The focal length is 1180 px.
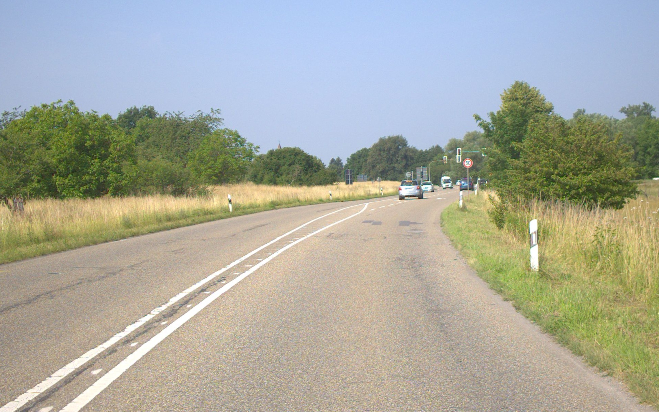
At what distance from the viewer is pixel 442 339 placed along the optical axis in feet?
40.3

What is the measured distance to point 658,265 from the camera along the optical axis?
57.0 feet

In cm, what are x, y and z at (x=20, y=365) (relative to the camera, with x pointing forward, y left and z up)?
(1006, 264, -135)

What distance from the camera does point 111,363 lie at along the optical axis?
10208mm

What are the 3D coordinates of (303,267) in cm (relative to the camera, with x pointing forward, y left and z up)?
(2205, 48, -114)

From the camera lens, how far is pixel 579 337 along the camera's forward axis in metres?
11.6

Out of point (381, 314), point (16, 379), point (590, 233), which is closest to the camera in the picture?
point (16, 379)

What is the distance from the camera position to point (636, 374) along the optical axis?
929 centimetres

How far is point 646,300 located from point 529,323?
3412 millimetres

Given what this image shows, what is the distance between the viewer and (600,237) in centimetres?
2290

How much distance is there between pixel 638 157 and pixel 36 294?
79.6 ft

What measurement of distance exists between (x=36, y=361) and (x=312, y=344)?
8.87ft

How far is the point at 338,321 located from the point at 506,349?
2777 millimetres

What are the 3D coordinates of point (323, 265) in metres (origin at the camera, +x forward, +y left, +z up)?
(22.63, 0.11, -1.13)

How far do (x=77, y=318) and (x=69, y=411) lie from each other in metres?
5.60

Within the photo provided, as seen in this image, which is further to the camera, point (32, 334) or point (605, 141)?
point (605, 141)

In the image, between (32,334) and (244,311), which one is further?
(244,311)

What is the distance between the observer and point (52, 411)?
8.01 m

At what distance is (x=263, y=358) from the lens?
10734 mm

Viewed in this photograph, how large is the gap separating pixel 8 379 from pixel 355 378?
2.76 metres

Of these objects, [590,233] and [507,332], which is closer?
[507,332]

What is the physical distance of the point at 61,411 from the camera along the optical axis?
26.4ft

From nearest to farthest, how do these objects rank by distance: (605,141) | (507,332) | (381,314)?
(507,332)
(381,314)
(605,141)
